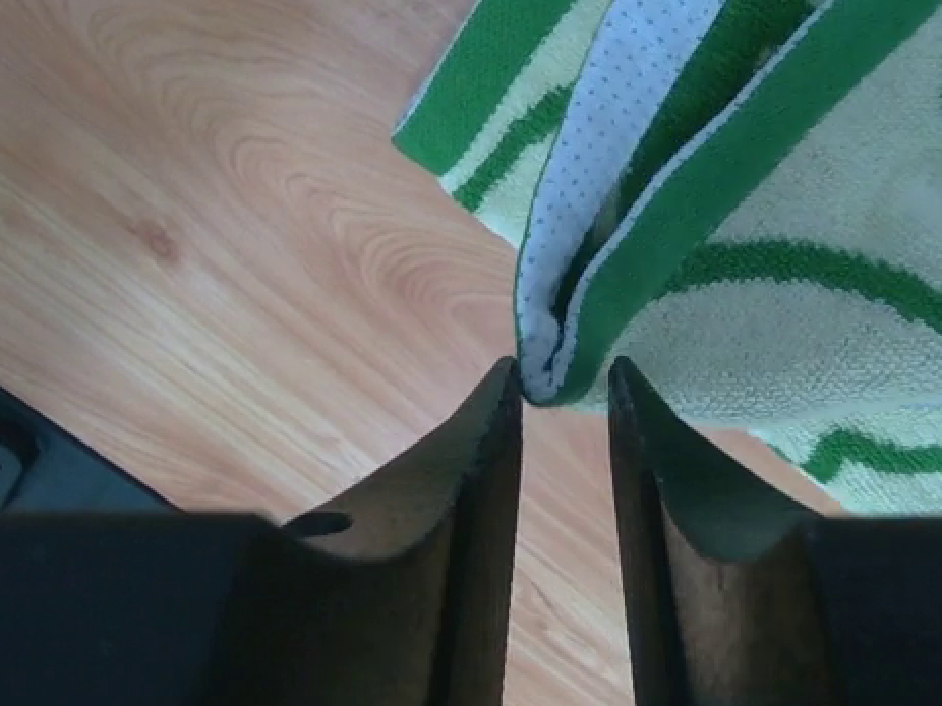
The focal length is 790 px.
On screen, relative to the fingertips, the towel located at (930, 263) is higher.
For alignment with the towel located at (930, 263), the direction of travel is right.
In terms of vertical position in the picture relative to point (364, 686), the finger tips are further up.
